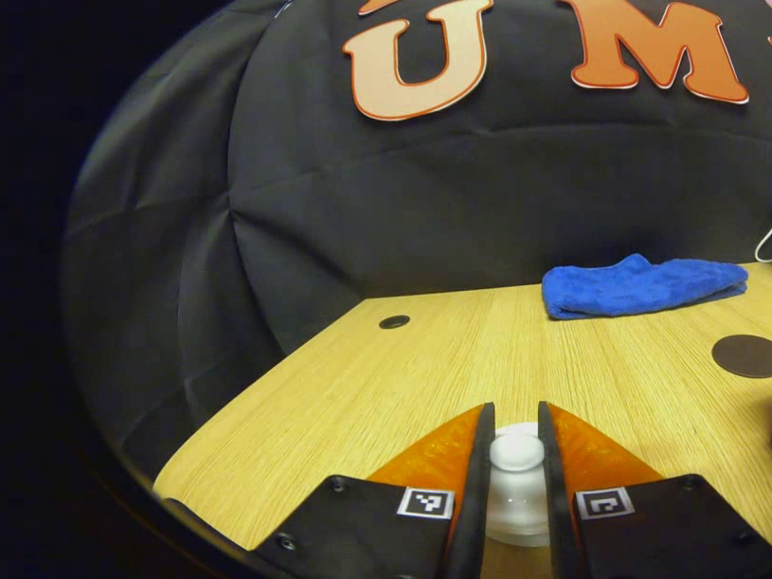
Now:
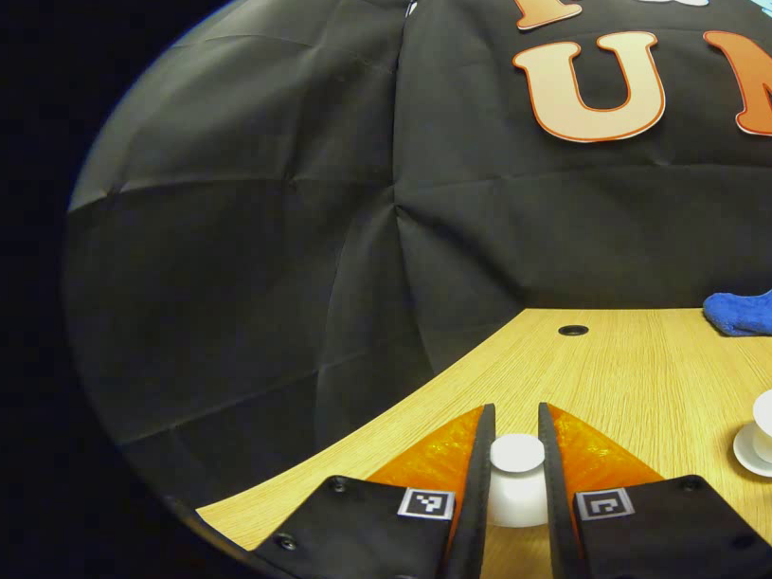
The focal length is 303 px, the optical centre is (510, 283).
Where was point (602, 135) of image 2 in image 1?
[417, 110]
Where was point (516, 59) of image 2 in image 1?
[346, 45]
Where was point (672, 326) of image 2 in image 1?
[499, 309]
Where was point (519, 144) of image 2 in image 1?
[341, 131]
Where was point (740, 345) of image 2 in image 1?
[566, 331]
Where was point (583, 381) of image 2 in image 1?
[365, 385]
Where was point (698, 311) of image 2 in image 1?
[538, 288]
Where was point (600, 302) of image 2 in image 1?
[438, 285]
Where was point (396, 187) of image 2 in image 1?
[230, 192]
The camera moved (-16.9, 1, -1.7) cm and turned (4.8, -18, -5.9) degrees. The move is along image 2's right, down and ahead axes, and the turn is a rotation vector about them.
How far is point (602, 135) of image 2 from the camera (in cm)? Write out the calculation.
Same point in image 1: (417, 110)
Lens distortion: too large to triangulate
Depth by eye ≈ 52.0 cm
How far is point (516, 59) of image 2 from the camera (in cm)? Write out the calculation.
Same point in image 1: (346, 45)
Lens distortion: too large to triangulate
Depth by eye ≈ 52.1 cm
